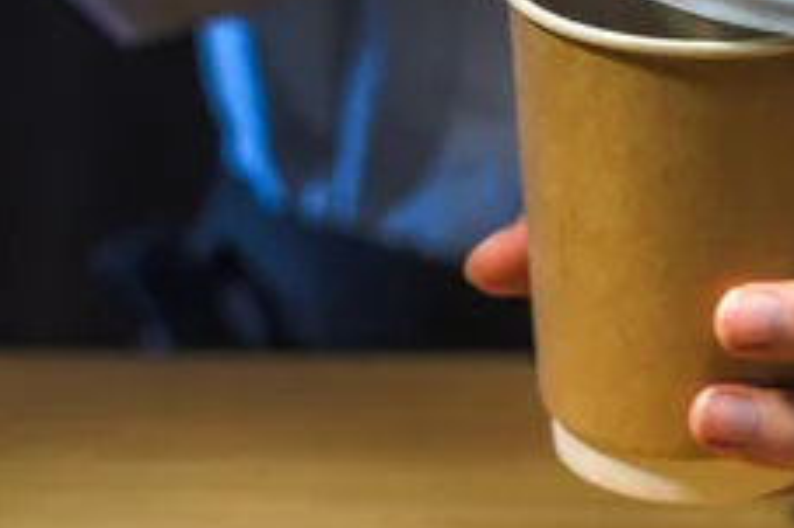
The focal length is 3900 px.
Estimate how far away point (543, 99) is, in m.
0.855
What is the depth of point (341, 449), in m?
1.052
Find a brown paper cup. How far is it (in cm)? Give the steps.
Position in the image: (669, 208)
Edge pixels: (662, 494), (676, 12)
Apparent size = sqrt((676 - 662)**2 + (494 - 12)**2) = 482 px
Real size ~ 10.6 cm
Distance = focal length * real size / apparent size = 3900 * 10.6 / 482 = 85.8 cm
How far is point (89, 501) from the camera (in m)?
1.016
